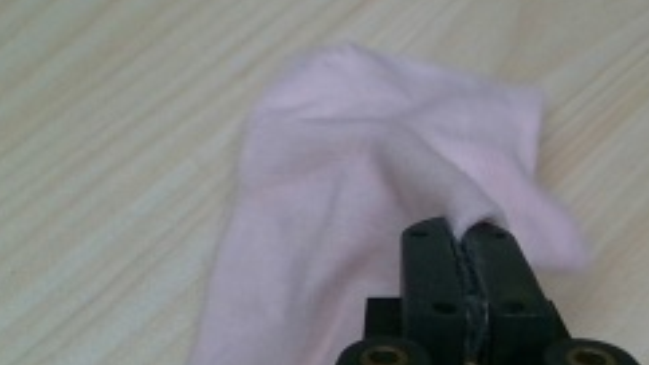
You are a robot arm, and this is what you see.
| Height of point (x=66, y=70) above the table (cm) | 0.0 |
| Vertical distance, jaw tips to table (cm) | 3.7 |
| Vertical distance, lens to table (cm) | 14.6 |
